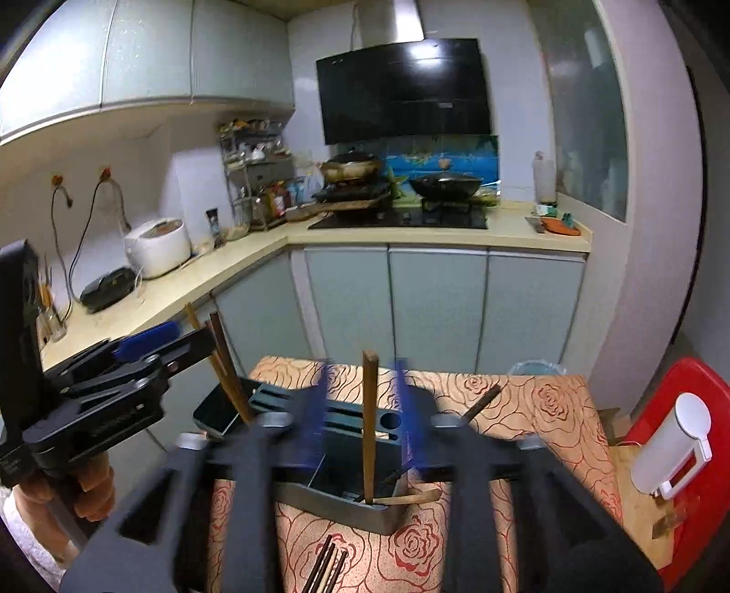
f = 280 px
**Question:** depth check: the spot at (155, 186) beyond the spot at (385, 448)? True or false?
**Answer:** True.

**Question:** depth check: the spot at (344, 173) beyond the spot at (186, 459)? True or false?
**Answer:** True.

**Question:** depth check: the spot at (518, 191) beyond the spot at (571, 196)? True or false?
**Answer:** True.

